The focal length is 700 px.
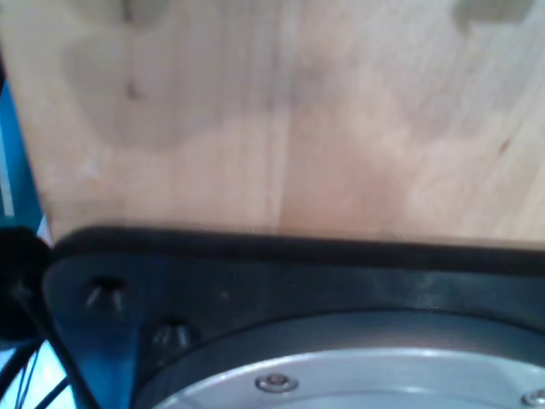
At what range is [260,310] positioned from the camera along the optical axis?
14.2cm

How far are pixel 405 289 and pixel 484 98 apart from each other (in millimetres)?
43

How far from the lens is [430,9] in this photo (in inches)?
3.95

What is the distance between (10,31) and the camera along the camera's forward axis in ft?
0.337

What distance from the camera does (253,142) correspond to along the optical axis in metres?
0.118

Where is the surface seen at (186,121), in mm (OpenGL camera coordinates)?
(-14, 14, -115)

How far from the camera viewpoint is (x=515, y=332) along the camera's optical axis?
0.136m

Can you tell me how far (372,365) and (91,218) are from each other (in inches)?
2.38

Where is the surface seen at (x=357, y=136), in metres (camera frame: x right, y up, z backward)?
(0.014, 0.011, -0.118)

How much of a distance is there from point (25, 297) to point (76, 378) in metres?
0.020

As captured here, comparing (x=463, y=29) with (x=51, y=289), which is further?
(x=51, y=289)

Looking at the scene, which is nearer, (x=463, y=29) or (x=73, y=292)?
(x=463, y=29)

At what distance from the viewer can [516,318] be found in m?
0.142

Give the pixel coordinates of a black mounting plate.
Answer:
(350, 265)

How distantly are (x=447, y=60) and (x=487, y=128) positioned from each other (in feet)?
0.053

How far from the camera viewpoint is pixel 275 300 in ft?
0.461

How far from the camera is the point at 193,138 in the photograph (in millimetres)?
118
